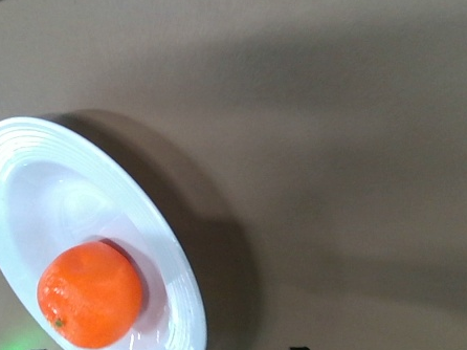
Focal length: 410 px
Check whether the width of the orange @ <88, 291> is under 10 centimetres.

Yes.

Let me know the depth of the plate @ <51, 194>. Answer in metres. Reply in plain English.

The z-distance from the camera to the plate @ <51, 194> is 0.298 metres.

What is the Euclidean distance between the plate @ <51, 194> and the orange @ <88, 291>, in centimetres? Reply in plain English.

The real-world distance between the plate @ <51, 194> and the orange @ <88, 291> is approximately 8.3 centimetres.

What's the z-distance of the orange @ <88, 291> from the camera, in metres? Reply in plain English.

Looking through the camera, the orange @ <88, 291> is about 0.260 metres away.

